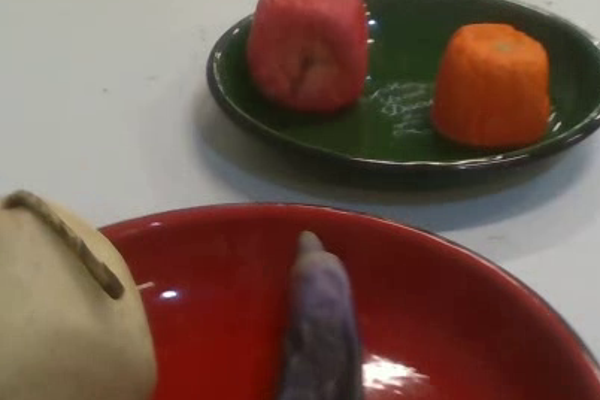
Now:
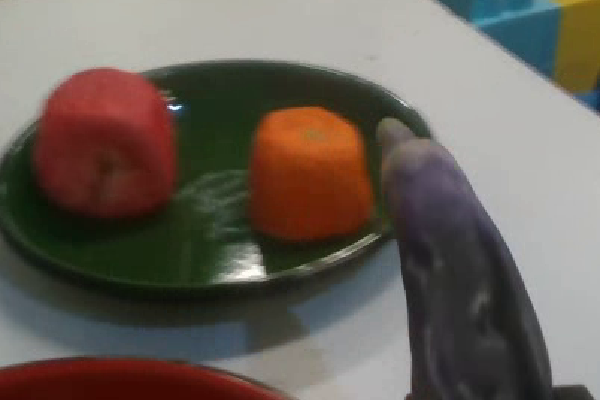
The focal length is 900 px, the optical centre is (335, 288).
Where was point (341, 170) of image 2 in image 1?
[526, 81]
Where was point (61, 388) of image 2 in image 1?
[276, 226]
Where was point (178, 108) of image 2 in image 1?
[371, 22]
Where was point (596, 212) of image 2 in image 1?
out of view
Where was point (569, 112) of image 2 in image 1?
out of view
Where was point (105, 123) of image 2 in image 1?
[317, 17]
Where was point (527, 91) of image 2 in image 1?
out of view
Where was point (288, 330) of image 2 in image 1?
[469, 218]
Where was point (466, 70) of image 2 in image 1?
out of view
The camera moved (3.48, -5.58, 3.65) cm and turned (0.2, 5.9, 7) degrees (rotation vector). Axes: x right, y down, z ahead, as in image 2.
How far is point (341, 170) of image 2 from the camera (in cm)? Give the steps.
Match in image 1: (526, 81)
Lens distortion: small
With the camera's turn undone = (526, 81) rotated by (-0.2, -5.9, -7) degrees = (405, 72)
Disparity in y = 72 - 170 = -98 px
Pixels from centre = 72 - 288 = -216 px
Depth = (focal length * move down - pixels from centre * move ahead) / disparity = (900 * (-5.58) - (-216) * 3.65) / (-98) = (-5022 - (-788.4)) / (-98) = -4233.6 / (-98) = 43.2 cm
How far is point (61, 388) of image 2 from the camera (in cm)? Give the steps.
Match in image 1: (276, 226)
Lens distortion: small
With the camera's turn undone = (276, 226) rotated by (-0.2, -5.9, -7) degrees = (175, 242)
Disparity in y = 242 - 388 = -146 px
Pixels from centre = 242 - 288 = -46 px
Depth = (focal length * move down - pixels from centre * move ahead) / disparity = (900 * (-5.58) - (-46) * 3.65) / (-146) = (-5022 - (-167.9)) / (-146) = -4854.1 / (-146) = 33.2 cm
